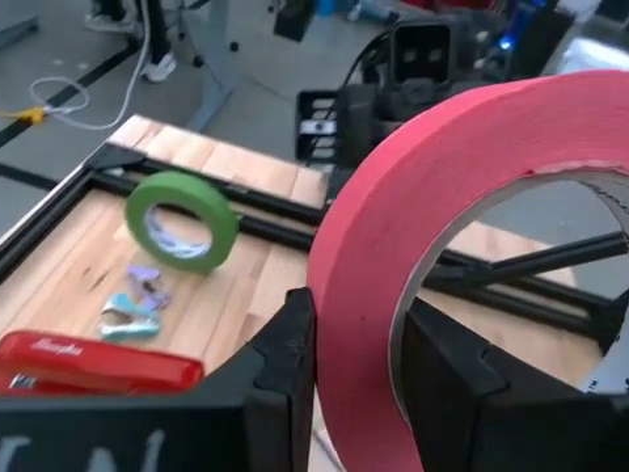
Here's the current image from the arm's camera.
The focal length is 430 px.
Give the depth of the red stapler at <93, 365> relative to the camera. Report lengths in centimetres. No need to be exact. 35
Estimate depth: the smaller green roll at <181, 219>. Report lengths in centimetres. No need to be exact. 56
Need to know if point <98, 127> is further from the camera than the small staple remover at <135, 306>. yes
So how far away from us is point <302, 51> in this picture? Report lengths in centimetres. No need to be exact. 320
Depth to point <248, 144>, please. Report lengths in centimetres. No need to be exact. 220
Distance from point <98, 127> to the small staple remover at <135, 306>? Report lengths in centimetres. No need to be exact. 187
